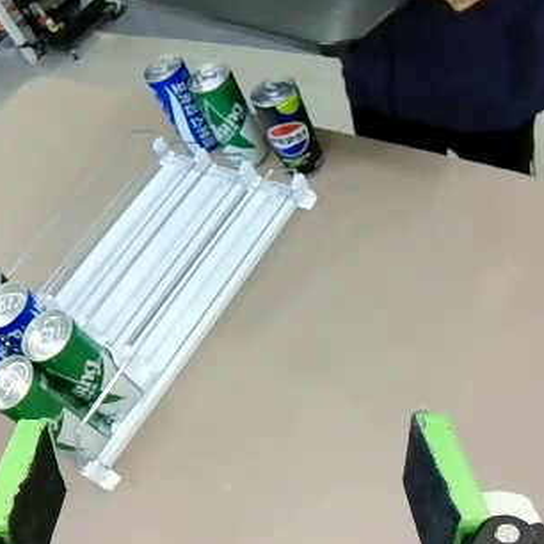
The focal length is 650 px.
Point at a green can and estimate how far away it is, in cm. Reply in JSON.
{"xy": [54, 344], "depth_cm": 52.3}
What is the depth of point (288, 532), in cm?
49.6
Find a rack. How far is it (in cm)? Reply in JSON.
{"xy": [187, 223], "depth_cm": 75.3}
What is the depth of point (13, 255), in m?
0.852
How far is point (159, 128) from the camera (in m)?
0.904
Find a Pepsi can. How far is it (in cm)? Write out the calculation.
Location: (278, 104)
Endpoints: (267, 135), (308, 118)
Apparent size = sqrt((308 - 267)^2 + (135 - 118)^2) = 44 px
Real size: about 4.8 cm
Depth = focal length * real size / apparent size = 650 * 4.8 / 44 = 70.9 cm
